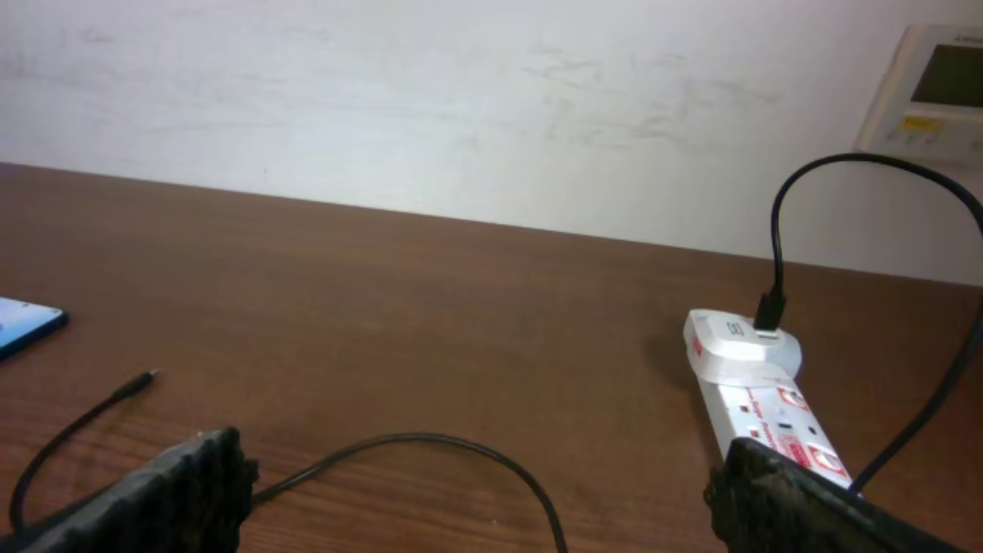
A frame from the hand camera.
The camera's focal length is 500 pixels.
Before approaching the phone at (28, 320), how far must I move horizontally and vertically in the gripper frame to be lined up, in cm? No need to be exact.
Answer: left: 35 centimetres and down: 12 centimetres
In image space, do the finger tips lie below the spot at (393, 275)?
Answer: yes
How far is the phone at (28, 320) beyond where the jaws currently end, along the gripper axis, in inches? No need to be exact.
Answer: 10 inches
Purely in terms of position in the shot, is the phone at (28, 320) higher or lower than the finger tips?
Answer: higher
